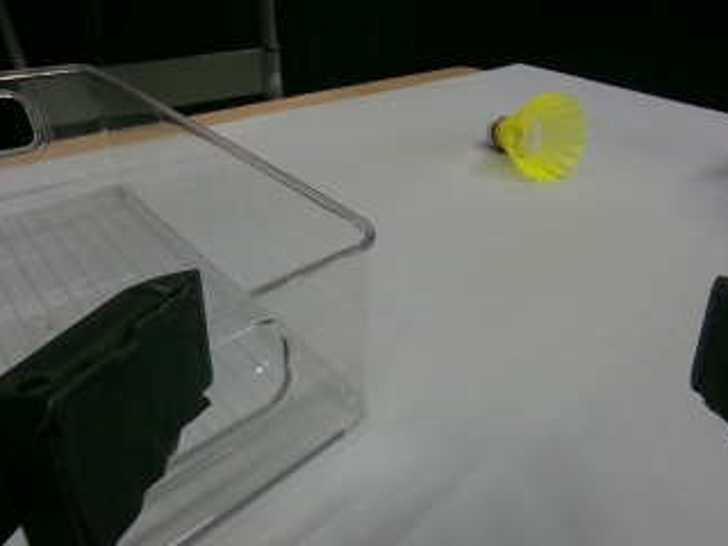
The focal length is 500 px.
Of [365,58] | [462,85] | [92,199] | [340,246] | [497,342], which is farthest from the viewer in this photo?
[365,58]

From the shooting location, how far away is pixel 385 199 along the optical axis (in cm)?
32.9

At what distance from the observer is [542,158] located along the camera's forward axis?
36.8 centimetres

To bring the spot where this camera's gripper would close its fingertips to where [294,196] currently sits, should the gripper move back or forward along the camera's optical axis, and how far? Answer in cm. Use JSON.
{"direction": "forward", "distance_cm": 5.5}

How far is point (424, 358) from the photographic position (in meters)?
0.210

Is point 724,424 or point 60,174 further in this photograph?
point 60,174

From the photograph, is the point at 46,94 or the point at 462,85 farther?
the point at 462,85

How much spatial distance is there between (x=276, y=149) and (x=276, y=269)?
22.5 cm

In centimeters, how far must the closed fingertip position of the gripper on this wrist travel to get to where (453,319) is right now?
12.1

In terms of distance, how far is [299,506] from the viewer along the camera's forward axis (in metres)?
0.158

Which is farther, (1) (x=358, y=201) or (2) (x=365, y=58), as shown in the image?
(2) (x=365, y=58)

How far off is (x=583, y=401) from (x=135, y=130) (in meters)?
0.260

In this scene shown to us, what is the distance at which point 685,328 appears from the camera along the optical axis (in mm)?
225

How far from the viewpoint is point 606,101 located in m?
0.531

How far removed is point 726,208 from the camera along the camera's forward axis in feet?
1.084

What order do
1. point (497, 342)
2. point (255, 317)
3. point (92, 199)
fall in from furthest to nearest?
point (92, 199), point (497, 342), point (255, 317)

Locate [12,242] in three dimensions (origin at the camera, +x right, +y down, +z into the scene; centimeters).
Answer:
(-19.1, -1.7, 28.5)

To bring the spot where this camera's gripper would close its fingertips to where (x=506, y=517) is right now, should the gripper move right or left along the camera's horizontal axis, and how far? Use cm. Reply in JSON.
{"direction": "right", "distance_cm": 2.6}

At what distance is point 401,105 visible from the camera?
500mm

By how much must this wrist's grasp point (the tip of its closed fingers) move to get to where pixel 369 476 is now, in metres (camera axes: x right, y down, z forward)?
(-0.017, 0.061, 0.053)

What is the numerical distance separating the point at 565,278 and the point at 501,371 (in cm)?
8.4

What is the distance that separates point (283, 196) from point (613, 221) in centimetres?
23.3

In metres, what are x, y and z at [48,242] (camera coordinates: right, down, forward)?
(-0.172, -0.017, 0.285)

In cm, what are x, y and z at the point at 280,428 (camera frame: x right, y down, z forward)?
(-2.5, 4.8, 15.4)

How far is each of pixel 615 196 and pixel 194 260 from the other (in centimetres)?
28.2

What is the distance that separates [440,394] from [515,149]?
241mm

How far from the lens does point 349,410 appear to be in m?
0.176
